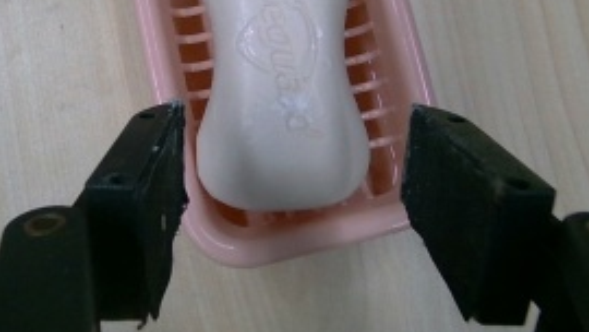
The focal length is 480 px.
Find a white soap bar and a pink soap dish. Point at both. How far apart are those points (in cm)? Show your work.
White soap bar: at (282, 136), depth ≈ 12.9 cm
Pink soap dish: at (243, 239), depth ≈ 14.1 cm
Gap across the image ≈ 3.3 cm
Depth gap = 14.1 - 12.9 = 1.2 cm
Distance = √(gap across the image² + depth gap²) = √(3.3² + 1.2²) = 3.5 cm
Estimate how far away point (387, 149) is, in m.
0.161
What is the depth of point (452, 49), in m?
0.182
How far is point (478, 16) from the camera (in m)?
0.183
